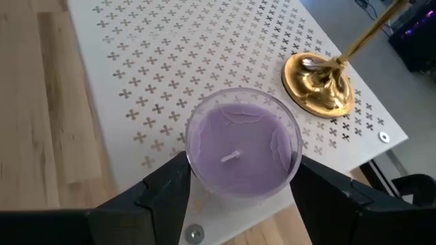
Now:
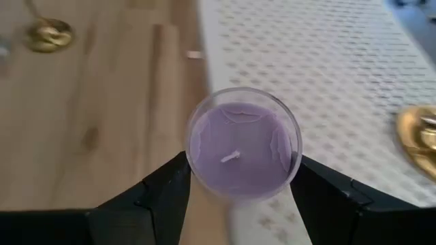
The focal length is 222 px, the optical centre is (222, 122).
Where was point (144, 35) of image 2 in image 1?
[27, 27]
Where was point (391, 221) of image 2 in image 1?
on the gripper
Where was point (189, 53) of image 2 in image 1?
hidden
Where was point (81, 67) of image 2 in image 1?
out of view
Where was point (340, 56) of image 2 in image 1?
[229, 17]
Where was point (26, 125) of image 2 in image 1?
out of view
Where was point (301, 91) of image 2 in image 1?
[189, 56]
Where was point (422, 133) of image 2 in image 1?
[306, 76]
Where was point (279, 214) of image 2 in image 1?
hidden
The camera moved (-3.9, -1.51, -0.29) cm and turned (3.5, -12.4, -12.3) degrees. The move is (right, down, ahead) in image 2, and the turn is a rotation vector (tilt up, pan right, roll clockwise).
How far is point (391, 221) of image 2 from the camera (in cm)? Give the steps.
In image 1: it moves with the camera, so can't triangulate
Estimated depth ≈ 4.9 cm
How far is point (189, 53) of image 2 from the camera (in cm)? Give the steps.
In image 1: hidden, so can't triangulate
Estimated depth ≈ 37.3 cm
